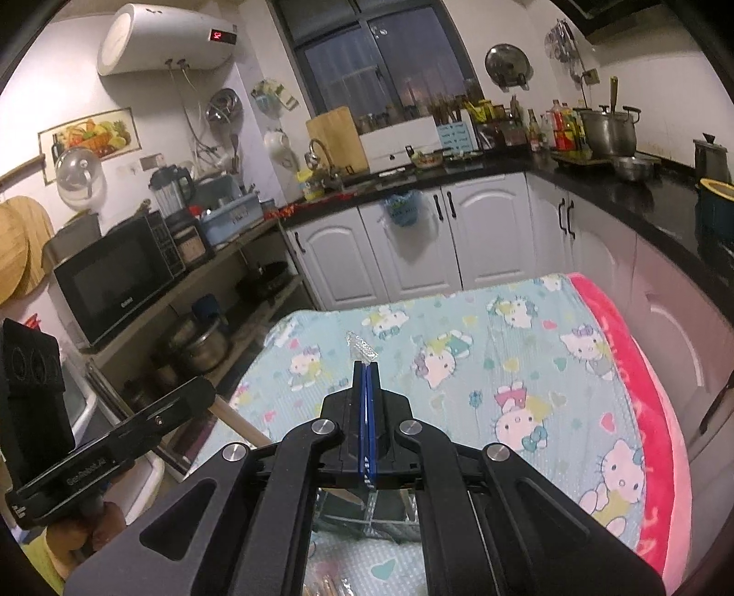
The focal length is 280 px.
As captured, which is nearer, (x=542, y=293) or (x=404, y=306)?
(x=542, y=293)

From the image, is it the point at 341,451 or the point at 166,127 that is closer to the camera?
the point at 341,451

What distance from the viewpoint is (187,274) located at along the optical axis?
874 millimetres

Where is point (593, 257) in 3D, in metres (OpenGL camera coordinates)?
(0.630, 0.121, -0.580)

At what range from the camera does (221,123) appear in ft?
4.360

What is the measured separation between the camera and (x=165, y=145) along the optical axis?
1.052 m

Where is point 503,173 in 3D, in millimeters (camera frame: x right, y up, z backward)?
(616, 566, -1046)

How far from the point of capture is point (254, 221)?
1.309 meters

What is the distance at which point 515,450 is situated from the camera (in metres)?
0.275

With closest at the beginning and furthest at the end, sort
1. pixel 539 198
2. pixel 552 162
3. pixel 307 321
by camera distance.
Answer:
pixel 307 321, pixel 552 162, pixel 539 198

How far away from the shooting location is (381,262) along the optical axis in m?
1.443

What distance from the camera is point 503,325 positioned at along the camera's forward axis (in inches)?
18.49

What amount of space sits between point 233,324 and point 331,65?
1853 millimetres

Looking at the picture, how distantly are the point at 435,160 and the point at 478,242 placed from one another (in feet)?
1.797

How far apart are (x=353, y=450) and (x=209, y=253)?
1122 mm

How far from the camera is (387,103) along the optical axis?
1.523 m

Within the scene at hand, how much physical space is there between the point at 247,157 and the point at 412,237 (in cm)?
117.3
